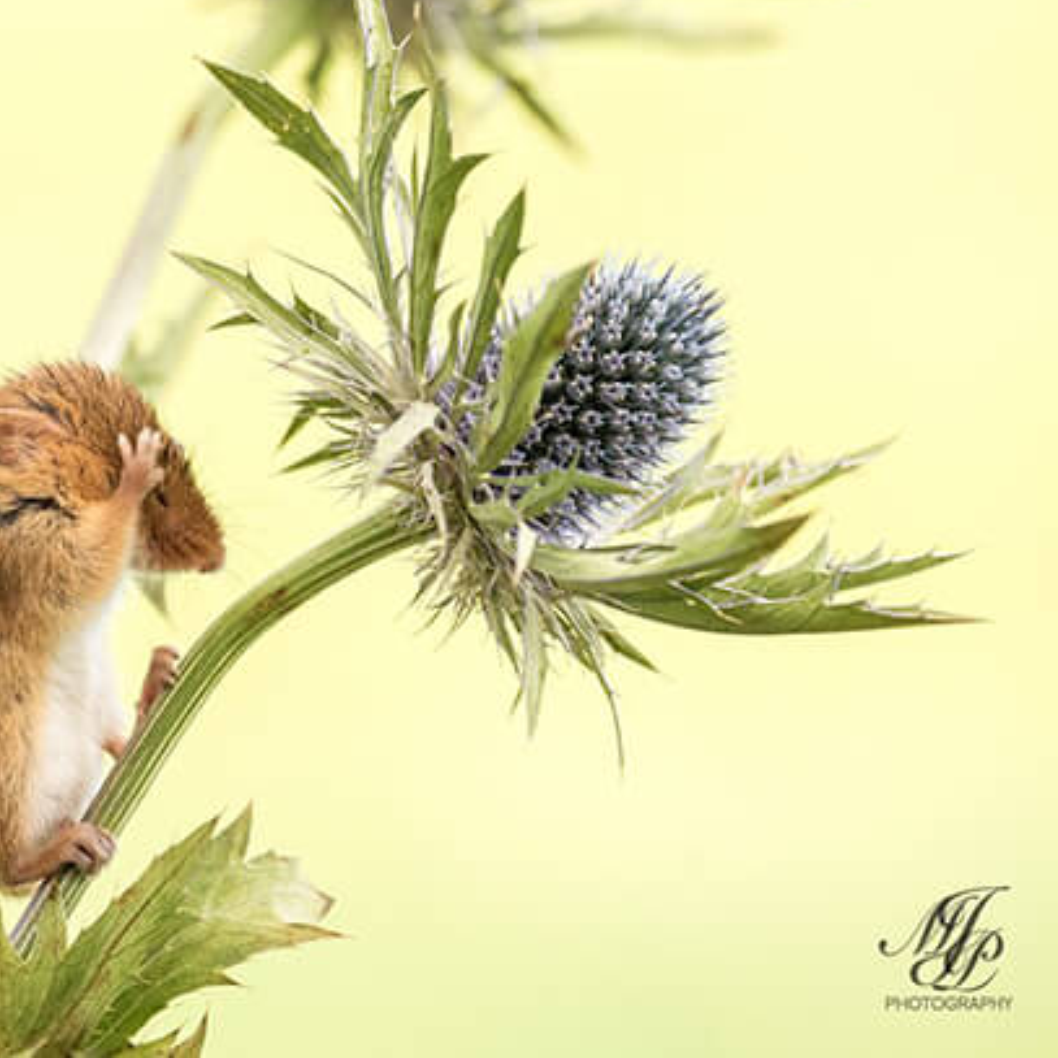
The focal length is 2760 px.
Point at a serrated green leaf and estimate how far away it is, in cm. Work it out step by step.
Location: (794, 599)
Opposite edges: (609, 601), (968, 619)
Size in pixels = sqrt((968 - 609)**2 + (619 - 601)**2) = 359 px
True size ~ 2.9 cm
Depth = focal length * true size / size in pixels = 2760 * 2.9 / 359 = 22.3 cm
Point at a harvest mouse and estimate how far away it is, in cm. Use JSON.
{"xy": [16, 627], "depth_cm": 23.4}
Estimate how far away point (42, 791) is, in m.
0.229
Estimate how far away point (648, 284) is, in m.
0.252
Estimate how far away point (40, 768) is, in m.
0.229
